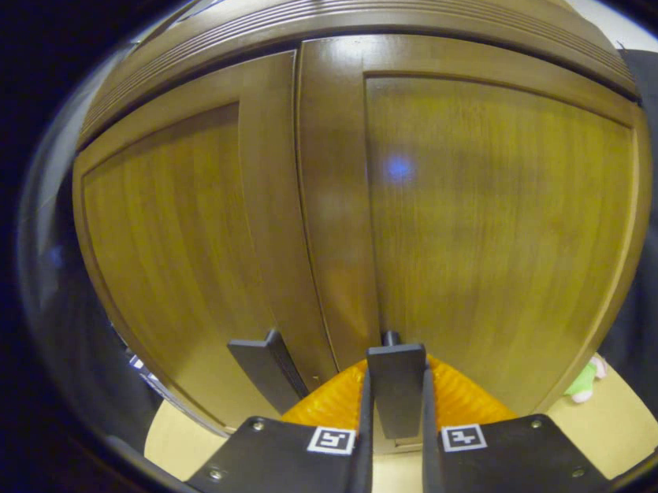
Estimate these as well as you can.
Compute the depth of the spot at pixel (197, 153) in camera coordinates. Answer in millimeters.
It's about 127 mm away.

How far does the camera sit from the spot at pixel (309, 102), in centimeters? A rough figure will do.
The depth is 10 cm.

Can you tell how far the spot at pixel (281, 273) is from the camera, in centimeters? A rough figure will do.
Roughly 13 cm.

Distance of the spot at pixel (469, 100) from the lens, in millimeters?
I'd say 93 mm.

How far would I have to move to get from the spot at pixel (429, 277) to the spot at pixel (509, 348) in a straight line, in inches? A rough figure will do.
Somewhere around 4 in.

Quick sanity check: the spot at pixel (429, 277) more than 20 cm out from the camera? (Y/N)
N.

